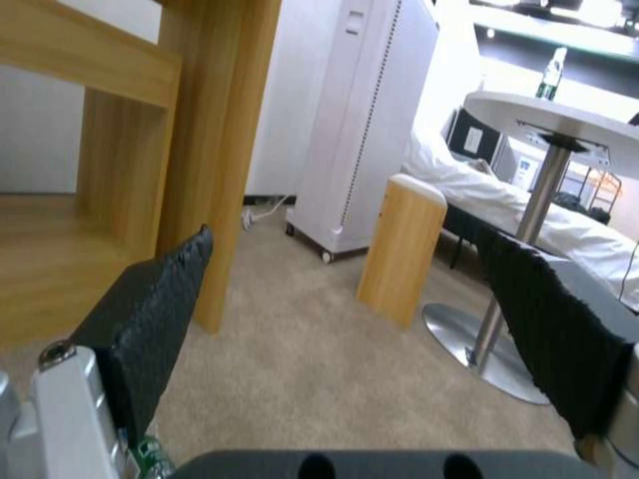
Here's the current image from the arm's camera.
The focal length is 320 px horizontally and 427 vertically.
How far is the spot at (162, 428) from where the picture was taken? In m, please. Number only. 0.578
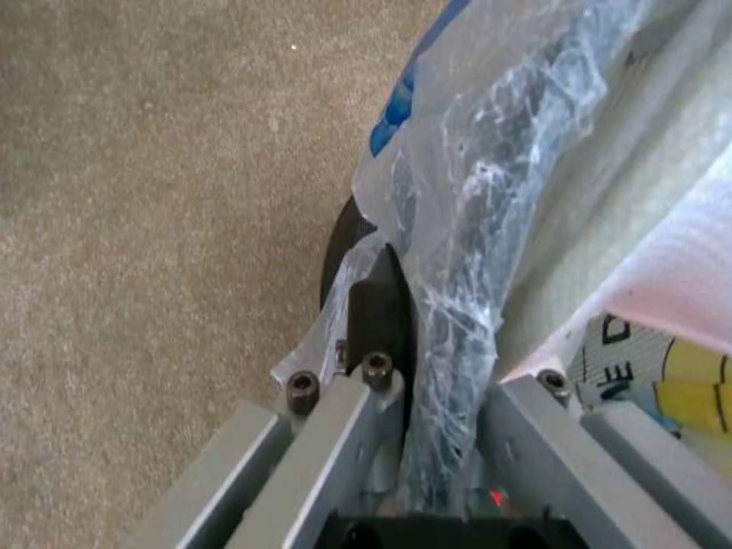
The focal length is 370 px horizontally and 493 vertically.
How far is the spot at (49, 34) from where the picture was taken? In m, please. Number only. 0.387
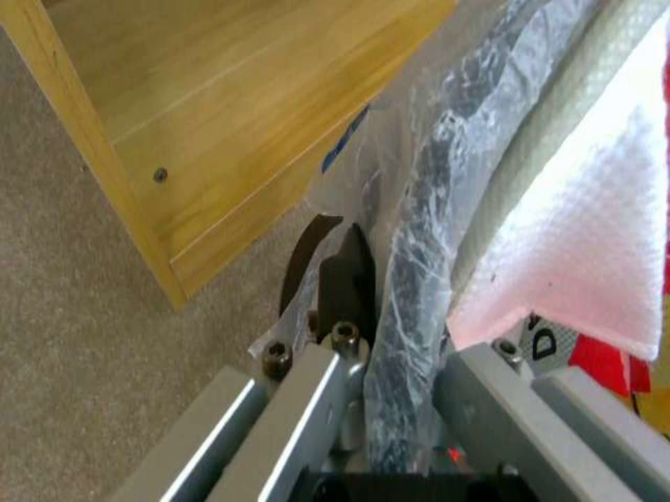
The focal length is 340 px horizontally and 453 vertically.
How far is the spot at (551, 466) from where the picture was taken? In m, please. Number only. 0.065
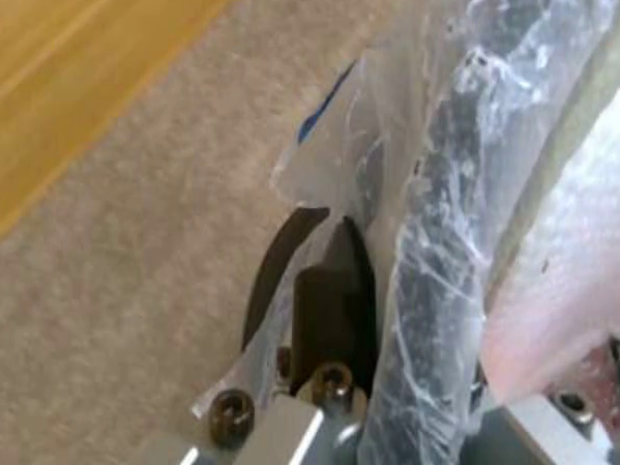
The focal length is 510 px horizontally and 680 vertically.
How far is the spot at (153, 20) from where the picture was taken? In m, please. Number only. 0.422
